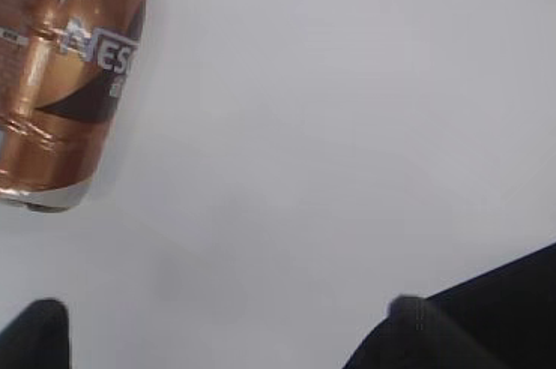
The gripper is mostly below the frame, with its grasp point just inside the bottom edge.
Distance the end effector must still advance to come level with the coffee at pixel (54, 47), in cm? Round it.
14 centimetres

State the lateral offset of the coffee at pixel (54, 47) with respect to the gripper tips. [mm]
56 millimetres left

